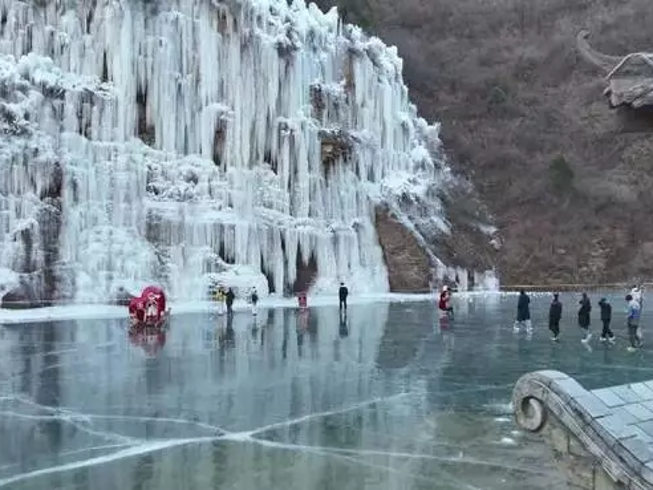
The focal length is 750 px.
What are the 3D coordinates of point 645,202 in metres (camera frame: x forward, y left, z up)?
(56.70, -24.59, 3.27)

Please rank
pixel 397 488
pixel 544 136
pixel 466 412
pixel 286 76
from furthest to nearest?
pixel 544 136 > pixel 286 76 > pixel 466 412 > pixel 397 488

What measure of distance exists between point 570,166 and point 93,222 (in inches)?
1644

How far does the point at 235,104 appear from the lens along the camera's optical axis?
126 ft

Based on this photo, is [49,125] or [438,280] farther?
[438,280]

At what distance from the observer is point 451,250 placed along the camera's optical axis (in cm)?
4706

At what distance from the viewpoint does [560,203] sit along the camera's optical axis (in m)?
57.4

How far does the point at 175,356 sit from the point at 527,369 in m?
7.11

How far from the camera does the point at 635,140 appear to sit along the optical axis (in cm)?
6240

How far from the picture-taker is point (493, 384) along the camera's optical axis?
11729 millimetres

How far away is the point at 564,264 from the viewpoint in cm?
5382

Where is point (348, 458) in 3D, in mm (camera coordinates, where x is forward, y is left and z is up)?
(7492, -220, -2128)

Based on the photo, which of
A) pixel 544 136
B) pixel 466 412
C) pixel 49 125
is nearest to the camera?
pixel 466 412

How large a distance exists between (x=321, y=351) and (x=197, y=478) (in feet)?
31.7

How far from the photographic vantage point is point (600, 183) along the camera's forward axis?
191ft

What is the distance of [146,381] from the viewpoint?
12.4 m

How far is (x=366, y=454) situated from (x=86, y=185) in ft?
89.0

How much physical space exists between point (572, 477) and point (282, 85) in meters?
37.1

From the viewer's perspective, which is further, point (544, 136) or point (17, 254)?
point (544, 136)

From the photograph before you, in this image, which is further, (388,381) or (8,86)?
(8,86)

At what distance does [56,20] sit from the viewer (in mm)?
35002

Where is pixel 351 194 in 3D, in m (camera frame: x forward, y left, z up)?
(42.49, -1.40, 2.85)

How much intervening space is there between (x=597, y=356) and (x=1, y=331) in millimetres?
16461
